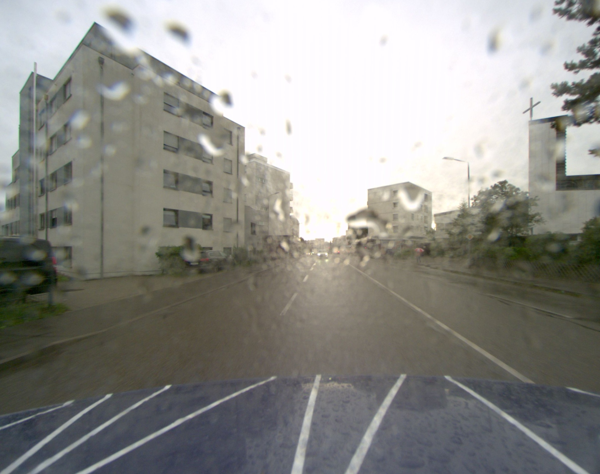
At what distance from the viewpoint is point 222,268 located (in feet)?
58.2

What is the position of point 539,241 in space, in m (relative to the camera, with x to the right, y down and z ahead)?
(13.92, 0.25, 13.47)

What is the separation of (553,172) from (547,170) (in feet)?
2.10

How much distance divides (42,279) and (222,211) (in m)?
18.5

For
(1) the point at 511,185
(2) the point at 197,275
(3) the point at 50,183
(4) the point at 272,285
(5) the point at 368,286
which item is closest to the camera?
(5) the point at 368,286

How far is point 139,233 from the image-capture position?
17.9 m

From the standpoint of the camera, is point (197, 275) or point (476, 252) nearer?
point (197, 275)

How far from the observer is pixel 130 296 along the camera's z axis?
9.36 m

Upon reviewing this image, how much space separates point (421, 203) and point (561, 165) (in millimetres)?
30821

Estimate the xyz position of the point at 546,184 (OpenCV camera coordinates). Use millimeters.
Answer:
(30782, -6530, 29134)

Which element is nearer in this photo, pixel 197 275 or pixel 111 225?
pixel 197 275

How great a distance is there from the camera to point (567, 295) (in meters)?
8.31

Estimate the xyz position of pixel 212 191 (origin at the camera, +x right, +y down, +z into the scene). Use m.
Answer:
(-7.39, -3.81, 22.55)

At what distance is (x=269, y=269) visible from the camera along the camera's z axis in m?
19.1

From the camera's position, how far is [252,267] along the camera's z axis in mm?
20945

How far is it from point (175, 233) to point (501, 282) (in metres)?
21.2

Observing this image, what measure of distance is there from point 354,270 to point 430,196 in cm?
5641

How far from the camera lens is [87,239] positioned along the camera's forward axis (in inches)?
655

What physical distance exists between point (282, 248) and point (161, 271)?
1001 inches

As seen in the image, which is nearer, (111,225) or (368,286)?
(368,286)

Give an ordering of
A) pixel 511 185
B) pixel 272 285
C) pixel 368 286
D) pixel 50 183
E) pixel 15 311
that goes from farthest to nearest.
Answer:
pixel 50 183, pixel 511 185, pixel 272 285, pixel 368 286, pixel 15 311

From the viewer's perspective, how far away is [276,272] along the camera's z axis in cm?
1758

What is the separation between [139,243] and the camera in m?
17.9
